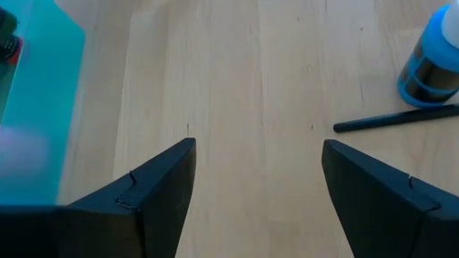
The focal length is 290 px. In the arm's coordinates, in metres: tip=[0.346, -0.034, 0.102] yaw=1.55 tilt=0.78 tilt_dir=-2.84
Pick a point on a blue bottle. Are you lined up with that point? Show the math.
Blue bottle: pixel (451, 49)
Where the gripper would land if it went straight down: (292, 181)
Gap right in the picture ≈ 0.085 m
Gap up in the picture ≈ 0.047 m
Picture right, in the arm's axes = (cos(yaw), sin(yaw)) = (cos(1.55), sin(1.55)) = (0.021, 1.000)
Picture up, in the arm's axes = (-sin(yaw), cos(yaw)) = (-1.000, 0.021)
Move = gap right × picture right + gap up × picture up = 0.085 × (0.021, 1.000) + 0.047 × (-1.000, 0.021) = (-0.045, 0.086) m
Goal = tip + move = (0.346, -0.034) + (-0.045, 0.086) = (0.301, 0.052) m
Distance to move = √((-0.045)² + 0.086²) = 0.097 m
Lined up (within 0.02 m)? 0.097 ≥ 0.02, so no
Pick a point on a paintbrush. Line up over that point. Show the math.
Paintbrush: pixel (416, 114)
Where the gripper would land if it went straight down: (292, 181)
Gap right in the picture ≈ 0.085 m
Gap up in the picture ≈ 0.039 m
Picture right, in the arm's axes = (cos(yaw), sin(yaw)) = (cos(1.55), sin(1.55)) = (0.021, 1.000)
Picture up, in the arm's axes = (-sin(yaw), cos(yaw)) = (-1.000, 0.021)
Move = gap right × picture right + gap up × picture up = 0.085 × (0.021, 1.000) + 0.039 × (-1.000, 0.021) = (-0.037, 0.086) m
Goal = tip + move = (0.346, -0.034) + (-0.037, 0.086) = (0.309, 0.052) m
Distance to move = √((-0.037)² + 0.086²) = 0.094 m
Already lined up (within 0.02 m)? 0.094 ≥ 0.02, so no
